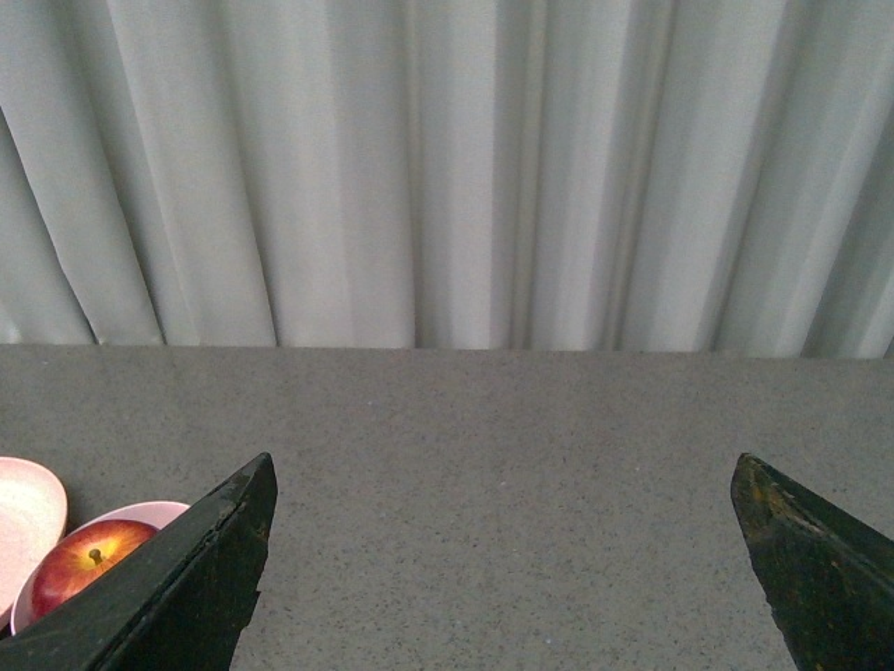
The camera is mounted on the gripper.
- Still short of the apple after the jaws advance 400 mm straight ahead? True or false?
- false
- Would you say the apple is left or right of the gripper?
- left
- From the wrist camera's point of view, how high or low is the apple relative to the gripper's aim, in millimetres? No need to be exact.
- down: 220 mm
